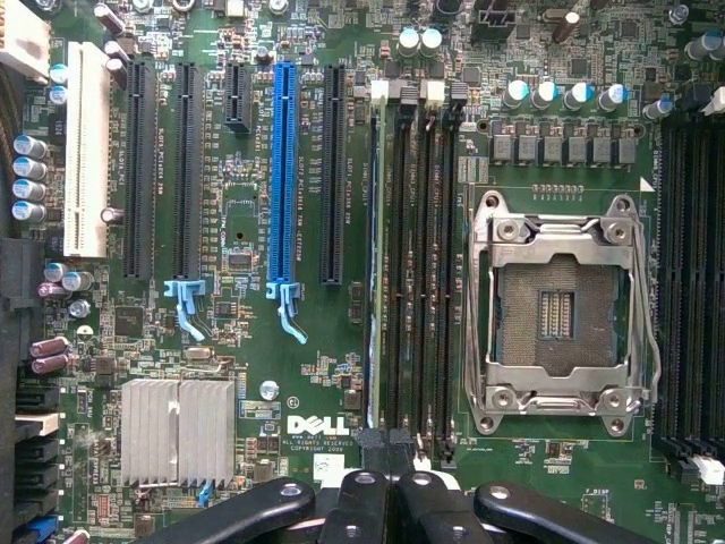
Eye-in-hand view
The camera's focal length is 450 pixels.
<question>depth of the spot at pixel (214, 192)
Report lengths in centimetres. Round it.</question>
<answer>About 19 centimetres.</answer>
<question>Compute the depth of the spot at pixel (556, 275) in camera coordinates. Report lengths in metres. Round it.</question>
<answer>Looks like 0.19 metres.</answer>
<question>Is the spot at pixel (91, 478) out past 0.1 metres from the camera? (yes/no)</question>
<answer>yes</answer>
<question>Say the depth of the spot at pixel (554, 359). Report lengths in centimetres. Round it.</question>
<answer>Somewhere near 19 centimetres.</answer>
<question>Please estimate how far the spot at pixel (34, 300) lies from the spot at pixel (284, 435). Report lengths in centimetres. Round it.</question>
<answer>It comes to 12 centimetres.</answer>
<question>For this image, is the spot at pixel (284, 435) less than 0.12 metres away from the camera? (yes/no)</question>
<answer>no</answer>
